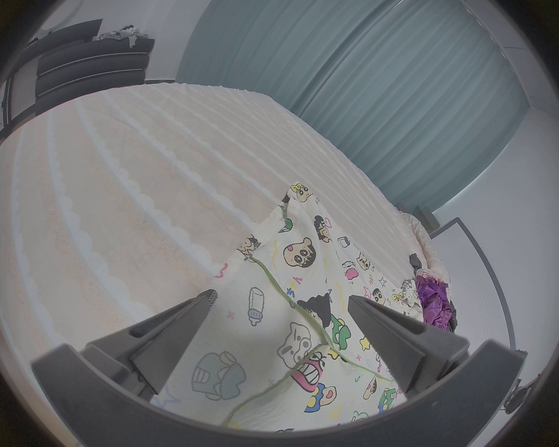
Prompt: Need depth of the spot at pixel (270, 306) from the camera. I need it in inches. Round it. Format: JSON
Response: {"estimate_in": 6}

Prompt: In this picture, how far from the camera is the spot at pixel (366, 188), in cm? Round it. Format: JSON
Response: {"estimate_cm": 76}

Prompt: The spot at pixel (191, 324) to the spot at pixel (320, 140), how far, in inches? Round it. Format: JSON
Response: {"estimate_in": 39}

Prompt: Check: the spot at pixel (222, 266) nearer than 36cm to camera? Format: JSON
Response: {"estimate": true}

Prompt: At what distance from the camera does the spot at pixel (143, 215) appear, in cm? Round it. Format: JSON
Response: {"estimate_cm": 13}

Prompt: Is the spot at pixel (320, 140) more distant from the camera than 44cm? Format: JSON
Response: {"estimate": true}

